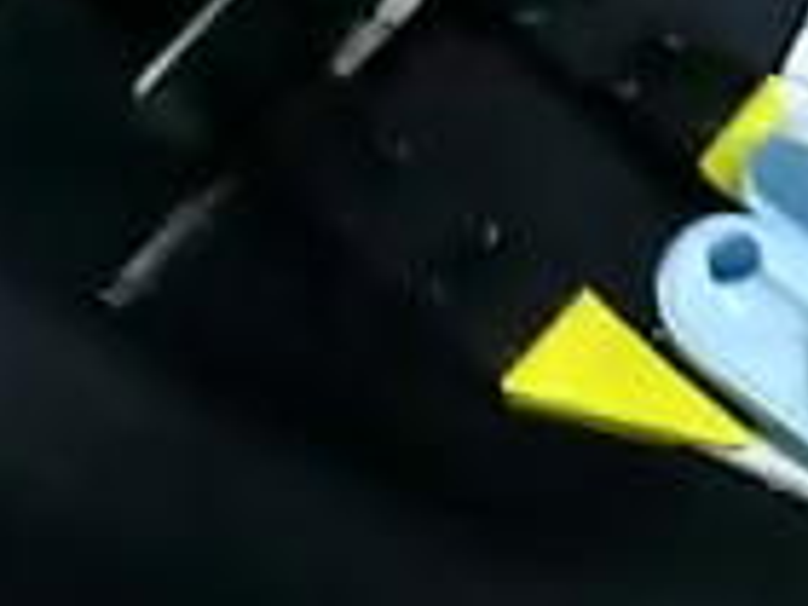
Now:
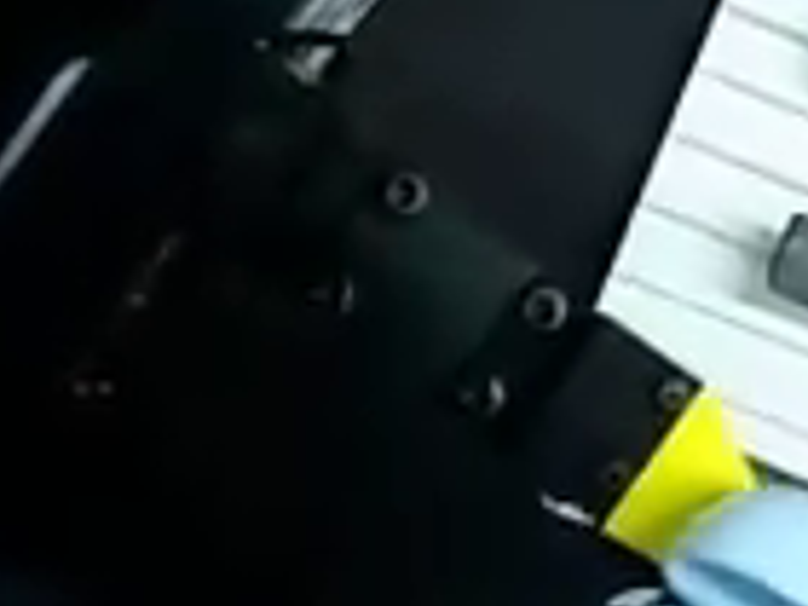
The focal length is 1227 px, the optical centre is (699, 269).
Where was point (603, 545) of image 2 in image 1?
[690, 181]
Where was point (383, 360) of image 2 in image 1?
[548, 69]
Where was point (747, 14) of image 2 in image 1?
out of view
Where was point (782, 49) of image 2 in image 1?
out of view
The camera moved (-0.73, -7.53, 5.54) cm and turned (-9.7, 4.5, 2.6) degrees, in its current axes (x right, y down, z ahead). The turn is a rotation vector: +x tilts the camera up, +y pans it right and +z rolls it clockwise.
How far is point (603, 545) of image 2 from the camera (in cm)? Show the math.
Match in image 1: (690, 181)
Lens distortion: small
With the camera's turn undone = (690, 181) rotated by (9.7, -4.5, -2.6) degrees = (583, -30)
Disparity in y = -30 - 545 = -575 px
Pixels from centre = -30 - 269 = -299 px
Depth = (focal length * move down - pixels from centre * move ahead) / disparity = (1227 * (-7.53) - (-299) * 5.54) / (-575) = (-9239.31 - (-1656.46)) / (-575) = -7582.85 / (-575) = 13.2 cm
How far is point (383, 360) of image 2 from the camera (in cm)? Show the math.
Match in image 1: (548, 69)
Lens distortion: small
With the camera's turn undone = (548, 69) rotated by (9.7, -4.5, -2.6) degrees = (426, -147)
Disparity in y = -147 - 360 = -507 px
Pixels from centre = -147 - 269 = -416 px
Depth = (focal length * move down - pixels from centre * move ahead) / disparity = (1227 * (-7.53) - (-416) * 5.54) / (-507) = (-9239.31 - (-2304.64)) / (-507) = -6934.67 / (-507) = 13.7 cm
